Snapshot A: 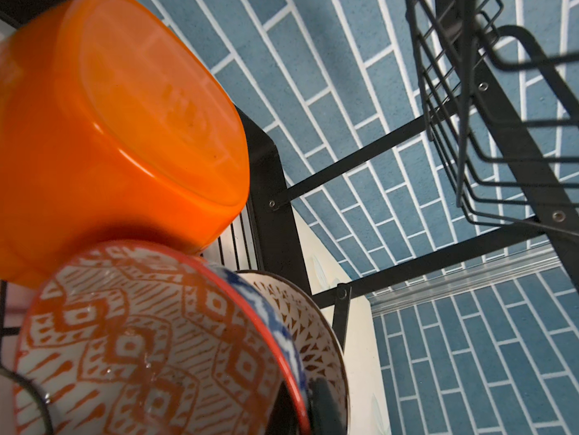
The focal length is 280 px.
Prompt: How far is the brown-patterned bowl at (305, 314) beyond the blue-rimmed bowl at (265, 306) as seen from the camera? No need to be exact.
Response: 52 millimeters

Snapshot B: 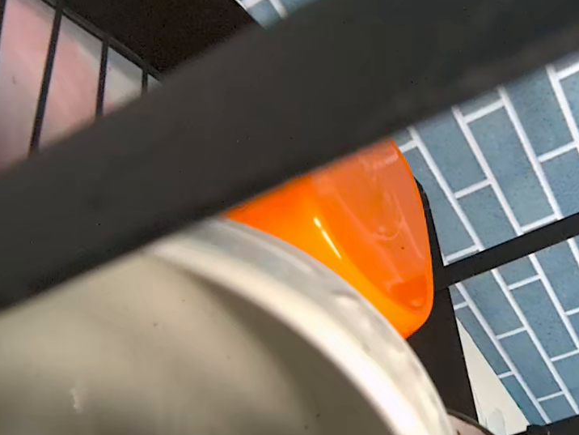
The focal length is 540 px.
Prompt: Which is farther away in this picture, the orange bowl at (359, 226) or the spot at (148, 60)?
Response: the spot at (148, 60)

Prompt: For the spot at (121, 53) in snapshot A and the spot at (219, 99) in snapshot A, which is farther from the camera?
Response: the spot at (219, 99) in snapshot A

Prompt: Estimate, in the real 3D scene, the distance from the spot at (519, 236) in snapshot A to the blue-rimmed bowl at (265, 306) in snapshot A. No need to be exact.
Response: 173 millimeters

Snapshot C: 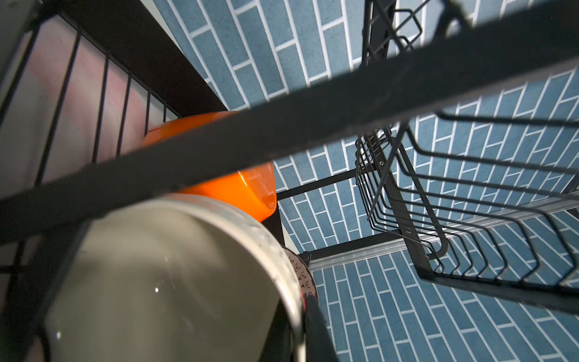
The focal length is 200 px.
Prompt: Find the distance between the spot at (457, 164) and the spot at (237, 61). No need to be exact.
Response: 562 millimeters

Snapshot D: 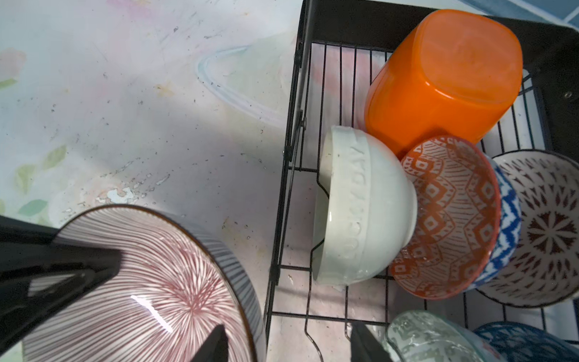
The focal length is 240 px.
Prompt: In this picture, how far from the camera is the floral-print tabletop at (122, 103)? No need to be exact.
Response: 287 millimeters

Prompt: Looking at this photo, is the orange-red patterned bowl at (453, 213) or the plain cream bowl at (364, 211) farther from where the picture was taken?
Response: the orange-red patterned bowl

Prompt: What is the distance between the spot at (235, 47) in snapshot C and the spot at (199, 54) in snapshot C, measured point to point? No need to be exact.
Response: 62 millimeters

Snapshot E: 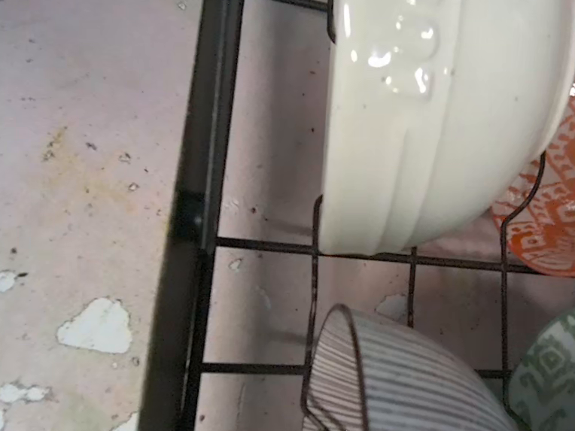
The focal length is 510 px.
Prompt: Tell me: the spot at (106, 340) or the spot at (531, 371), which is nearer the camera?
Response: the spot at (531, 371)

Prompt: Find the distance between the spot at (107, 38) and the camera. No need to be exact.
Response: 224 millimeters

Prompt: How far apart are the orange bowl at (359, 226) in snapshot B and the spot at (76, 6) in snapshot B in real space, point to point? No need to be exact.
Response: 132 millimeters

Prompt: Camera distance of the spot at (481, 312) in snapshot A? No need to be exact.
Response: 547 millimeters

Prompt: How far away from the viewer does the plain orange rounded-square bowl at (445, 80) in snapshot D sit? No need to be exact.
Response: 184 millimeters

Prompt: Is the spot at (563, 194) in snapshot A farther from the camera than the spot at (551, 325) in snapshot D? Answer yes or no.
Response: no

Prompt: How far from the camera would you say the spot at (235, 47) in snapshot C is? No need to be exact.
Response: 342 millimeters

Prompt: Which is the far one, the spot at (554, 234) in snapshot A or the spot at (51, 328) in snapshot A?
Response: the spot at (554, 234) in snapshot A

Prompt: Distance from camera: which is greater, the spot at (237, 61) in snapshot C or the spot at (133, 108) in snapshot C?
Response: the spot at (237, 61) in snapshot C

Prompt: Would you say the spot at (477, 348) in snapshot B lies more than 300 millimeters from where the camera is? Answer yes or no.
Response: yes

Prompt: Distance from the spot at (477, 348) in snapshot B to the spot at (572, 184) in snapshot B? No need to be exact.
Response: 192 millimeters

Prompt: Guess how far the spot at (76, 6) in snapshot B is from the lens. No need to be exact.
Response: 224 millimeters

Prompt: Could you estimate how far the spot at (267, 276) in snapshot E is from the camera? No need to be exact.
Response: 197 millimeters

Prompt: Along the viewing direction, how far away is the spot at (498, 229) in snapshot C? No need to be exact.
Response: 645 millimeters

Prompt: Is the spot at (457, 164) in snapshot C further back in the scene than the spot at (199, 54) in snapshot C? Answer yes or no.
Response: yes

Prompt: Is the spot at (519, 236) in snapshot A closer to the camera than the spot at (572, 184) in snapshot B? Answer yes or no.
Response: yes

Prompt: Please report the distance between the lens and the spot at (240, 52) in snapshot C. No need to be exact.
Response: 347 millimeters

